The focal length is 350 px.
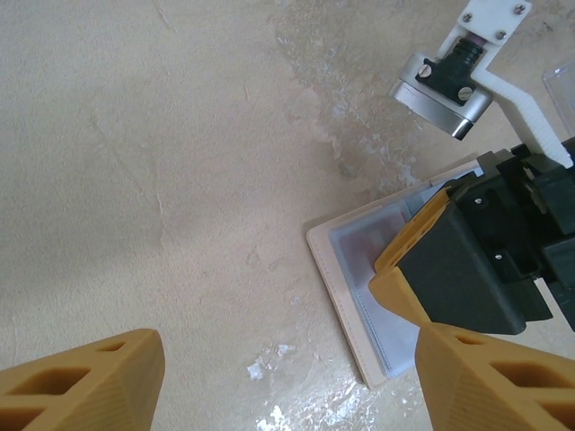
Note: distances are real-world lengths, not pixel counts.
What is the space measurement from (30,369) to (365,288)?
18.1 centimetres

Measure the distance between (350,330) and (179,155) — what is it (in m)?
0.15

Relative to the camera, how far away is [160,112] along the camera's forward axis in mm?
198

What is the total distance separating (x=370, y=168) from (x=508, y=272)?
0.370ft

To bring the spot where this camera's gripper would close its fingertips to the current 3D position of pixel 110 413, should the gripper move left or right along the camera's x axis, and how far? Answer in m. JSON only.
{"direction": "left", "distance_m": 0.035}

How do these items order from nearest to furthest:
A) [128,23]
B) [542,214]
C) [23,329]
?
[542,214], [23,329], [128,23]

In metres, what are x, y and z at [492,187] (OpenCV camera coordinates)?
(0.081, -0.010, 0.135)

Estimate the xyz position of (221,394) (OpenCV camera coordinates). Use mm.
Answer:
(-34, 98, 188)

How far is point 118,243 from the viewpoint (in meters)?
0.18

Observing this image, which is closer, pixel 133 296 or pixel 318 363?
pixel 133 296

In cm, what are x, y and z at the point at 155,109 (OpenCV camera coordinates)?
(-7.2, -5.8, 19.7)

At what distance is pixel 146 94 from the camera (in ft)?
0.65

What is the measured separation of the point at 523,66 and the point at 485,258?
23.9 centimetres

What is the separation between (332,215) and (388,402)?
123 millimetres

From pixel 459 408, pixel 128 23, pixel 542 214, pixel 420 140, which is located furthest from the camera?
pixel 420 140

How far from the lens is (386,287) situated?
176 millimetres

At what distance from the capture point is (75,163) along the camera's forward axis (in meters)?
0.18

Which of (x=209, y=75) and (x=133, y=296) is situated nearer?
(x=133, y=296)

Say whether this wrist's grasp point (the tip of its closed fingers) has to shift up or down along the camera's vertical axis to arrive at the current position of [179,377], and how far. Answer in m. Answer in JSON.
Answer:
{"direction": "down", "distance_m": 0.052}

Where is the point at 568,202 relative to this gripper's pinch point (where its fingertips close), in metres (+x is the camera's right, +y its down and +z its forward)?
(0.095, -0.038, 0.022)

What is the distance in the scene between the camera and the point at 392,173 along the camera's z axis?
0.24m

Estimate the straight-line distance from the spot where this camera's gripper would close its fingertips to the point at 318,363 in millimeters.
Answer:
127

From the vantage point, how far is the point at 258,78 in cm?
21.9

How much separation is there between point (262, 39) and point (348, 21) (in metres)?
0.07

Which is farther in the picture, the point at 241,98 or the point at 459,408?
the point at 241,98

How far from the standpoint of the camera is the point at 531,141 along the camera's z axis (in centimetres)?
13.8

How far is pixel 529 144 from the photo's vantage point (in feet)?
0.46
